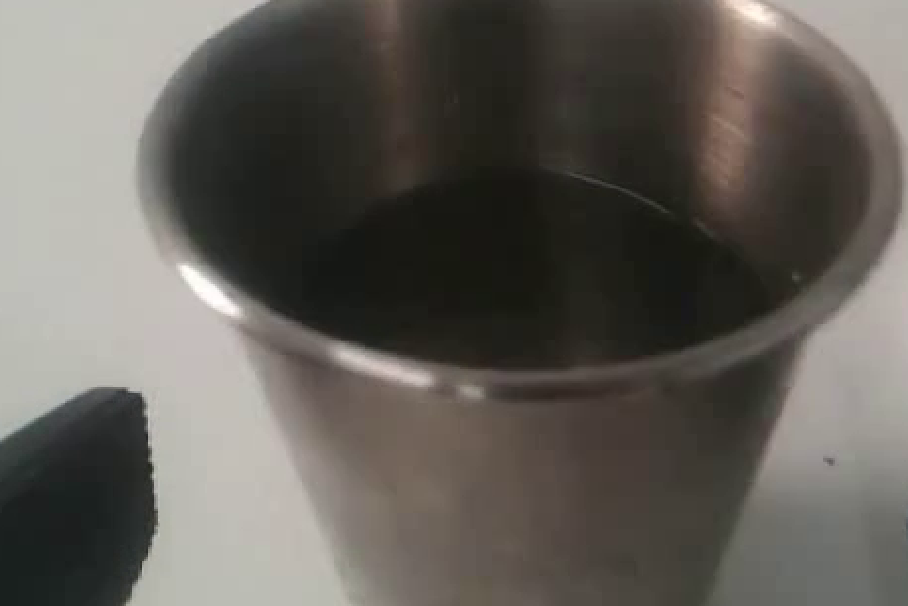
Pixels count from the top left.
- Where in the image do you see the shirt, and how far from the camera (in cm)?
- This photo doesn't show any shirt.
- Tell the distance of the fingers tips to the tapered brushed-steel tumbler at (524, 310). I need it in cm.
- ~5.3 cm.
